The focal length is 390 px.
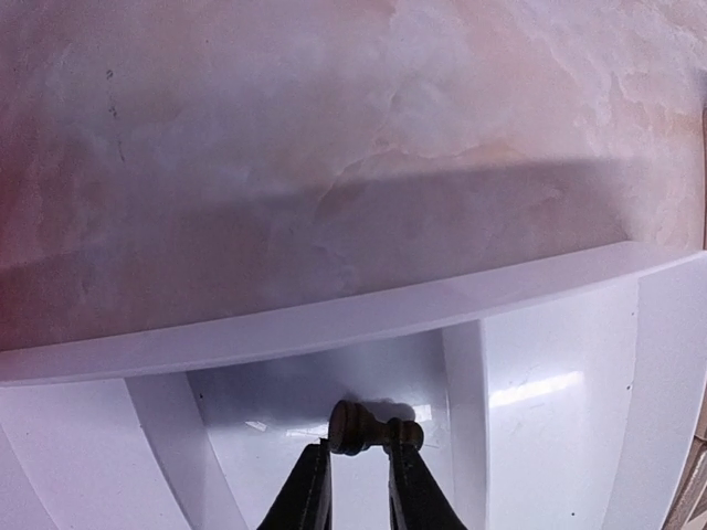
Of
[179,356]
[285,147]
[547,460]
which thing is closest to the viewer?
[179,356]

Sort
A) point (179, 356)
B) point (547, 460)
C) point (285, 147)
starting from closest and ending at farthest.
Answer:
point (179, 356) → point (285, 147) → point (547, 460)

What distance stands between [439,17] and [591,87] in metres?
0.06

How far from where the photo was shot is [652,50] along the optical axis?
0.347ft

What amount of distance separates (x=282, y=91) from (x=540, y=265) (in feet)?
0.30

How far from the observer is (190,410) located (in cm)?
10.6

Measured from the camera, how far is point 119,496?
115 mm

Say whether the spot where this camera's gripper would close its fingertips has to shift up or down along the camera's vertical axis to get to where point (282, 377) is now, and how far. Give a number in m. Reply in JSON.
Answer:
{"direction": "up", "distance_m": 0.017}

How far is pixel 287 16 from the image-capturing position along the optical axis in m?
0.10

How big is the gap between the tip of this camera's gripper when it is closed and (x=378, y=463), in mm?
30

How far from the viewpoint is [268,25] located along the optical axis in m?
0.10

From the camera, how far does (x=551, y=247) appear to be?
0.372 ft

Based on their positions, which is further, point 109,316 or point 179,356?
point 109,316

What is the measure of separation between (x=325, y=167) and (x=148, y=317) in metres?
0.07

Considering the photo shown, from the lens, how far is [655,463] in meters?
0.11

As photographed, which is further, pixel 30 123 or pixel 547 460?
pixel 547 460

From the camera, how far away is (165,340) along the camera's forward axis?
0.309 feet

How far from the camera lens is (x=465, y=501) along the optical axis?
0.398 feet

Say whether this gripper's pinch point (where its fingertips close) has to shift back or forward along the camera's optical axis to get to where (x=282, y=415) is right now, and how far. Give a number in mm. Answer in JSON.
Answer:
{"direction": "forward", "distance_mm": 20}

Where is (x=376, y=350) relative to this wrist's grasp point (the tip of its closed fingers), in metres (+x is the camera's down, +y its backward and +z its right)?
(-0.026, -0.019, 0.005)

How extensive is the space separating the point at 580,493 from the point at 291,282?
15.4 centimetres

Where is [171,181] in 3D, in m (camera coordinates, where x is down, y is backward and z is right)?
(-0.024, -0.101, -0.052)

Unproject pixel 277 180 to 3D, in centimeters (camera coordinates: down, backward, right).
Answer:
(-2.3, -10.4, -2.1)

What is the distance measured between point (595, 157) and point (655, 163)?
3.2 cm

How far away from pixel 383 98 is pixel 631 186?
0.09 meters

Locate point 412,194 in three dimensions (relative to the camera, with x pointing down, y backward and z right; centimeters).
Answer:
(-2.0, -10.8, 1.6)
